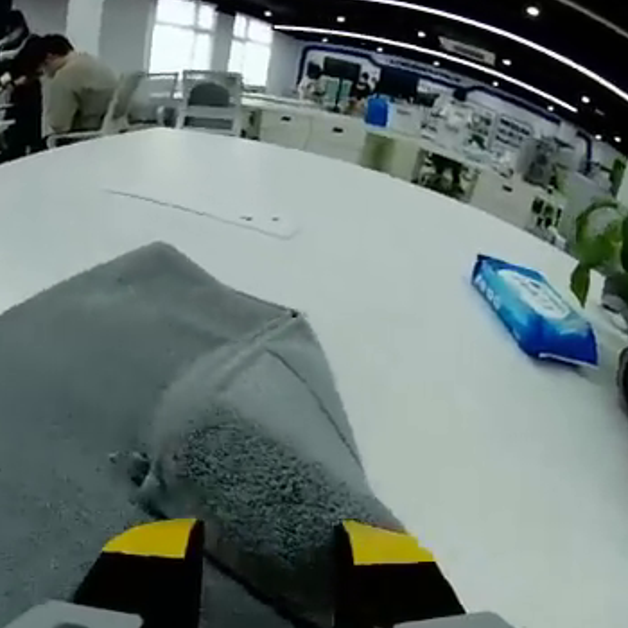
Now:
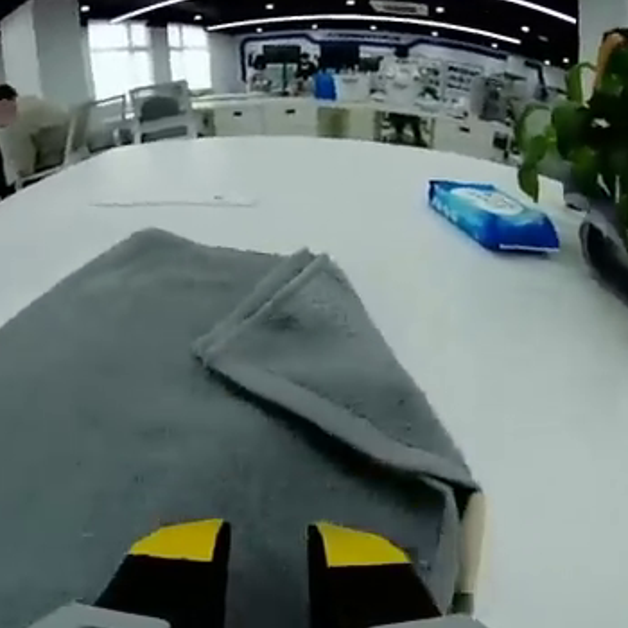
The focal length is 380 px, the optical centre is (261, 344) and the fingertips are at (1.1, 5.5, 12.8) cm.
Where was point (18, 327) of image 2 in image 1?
out of view
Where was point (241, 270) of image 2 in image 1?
[242, 324]
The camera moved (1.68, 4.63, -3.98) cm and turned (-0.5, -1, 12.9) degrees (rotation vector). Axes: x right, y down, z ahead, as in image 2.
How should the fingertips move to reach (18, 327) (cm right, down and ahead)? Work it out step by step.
In image 1: out of view, so can't triangulate
Estimated depth ≈ 26.9 cm
Right of the camera ≈ -20.2 cm
Down from the camera ≈ -1.4 cm
Offset = (right, down, depth) - fingertips = (-20.2, -1.4, 26.9) - (1.1, 5.5, 12.8) = (-21.3, -6.9, 14.1) cm
Between the fingers? no
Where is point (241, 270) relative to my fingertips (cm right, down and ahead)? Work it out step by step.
In image 1: (242, 324)
Lens distortion: small
Without the rotation = (242, 324) rotated by (0.5, 1, -12.9) degrees = (244, 325)
Disparity in y = 325 - 270 = 55 px
Pixels from centre = 325 - 344 = -19 px
Depth = (focal length * move down - pixels from centre * move ahead) / disparity = (380 * 4.63 - (-19) * (-3.98)) / 55 = (1759.4 - 75.62) / 55 = 1683.78 / 55 = 30.6 cm
Right of the camera ≈ -1.6 cm
Down from the camera ≈ -6.1 cm
Offset = (right, down, depth) - fingertips = (-1.6, -6.1, 30.6) - (1.1, 5.5, 12.8) = (-2.7, -11.6, 17.8) cm
Between the fingers? no
